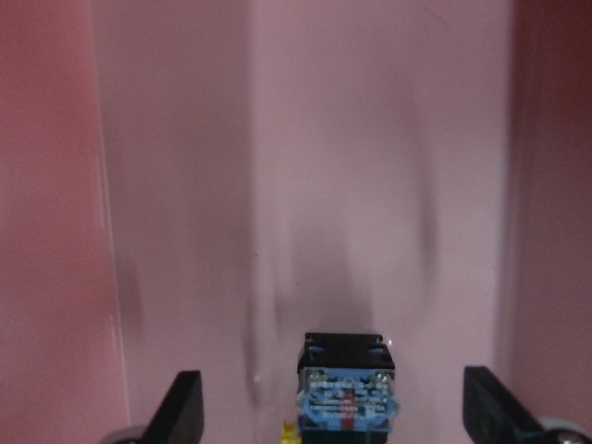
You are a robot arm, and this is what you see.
camera to pixel (117, 136) distance pls
164mm

Distance of pixel (536, 368) from the lens?
181mm

Depth estimate for pixel (470, 23), please.
157mm

ok so pixel (509, 272) and pixel (467, 373), which one is further away from the camera in this shot
pixel (509, 272)

